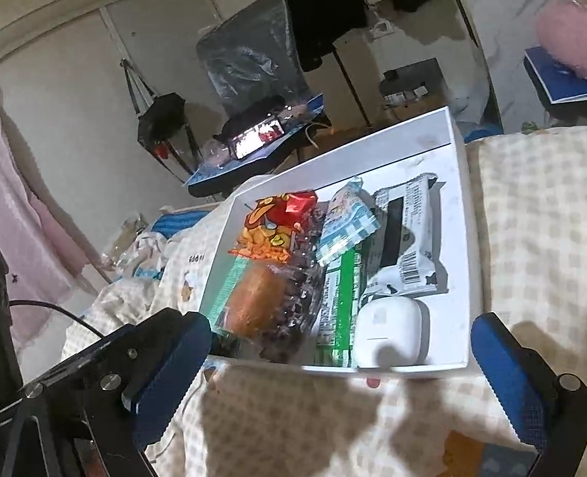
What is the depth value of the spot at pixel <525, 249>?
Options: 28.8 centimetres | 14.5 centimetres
14.5 centimetres

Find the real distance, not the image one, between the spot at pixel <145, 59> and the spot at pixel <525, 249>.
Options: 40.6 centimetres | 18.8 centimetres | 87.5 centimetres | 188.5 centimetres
188.5 centimetres

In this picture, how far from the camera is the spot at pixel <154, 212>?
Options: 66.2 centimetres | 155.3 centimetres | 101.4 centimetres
155.3 centimetres

